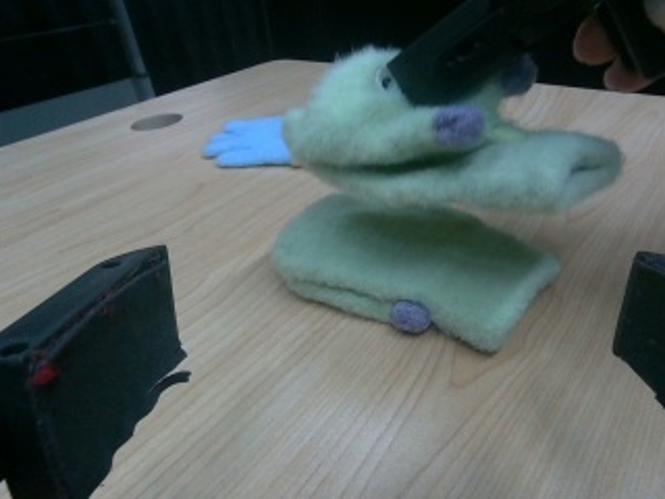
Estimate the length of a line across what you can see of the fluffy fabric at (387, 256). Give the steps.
Real span: about 10.9 cm
Edge pixels: (286, 227), (531, 298)
Span in pixels = sqrt((531 - 286)^2 + (298 - 227)^2) = 255 px
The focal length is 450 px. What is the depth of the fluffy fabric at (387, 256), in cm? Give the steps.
Distance = focal length * real span / span in pixels = 450 * 10.9 / 255 = 19.2 cm
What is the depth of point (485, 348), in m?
0.165
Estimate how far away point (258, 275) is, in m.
0.220
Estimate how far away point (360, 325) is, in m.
0.186
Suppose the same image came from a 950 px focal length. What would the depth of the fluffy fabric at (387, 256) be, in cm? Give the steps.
Distance = focal length * real span / span in pixels = 950 * 10.9 / 255 = 40.6 cm
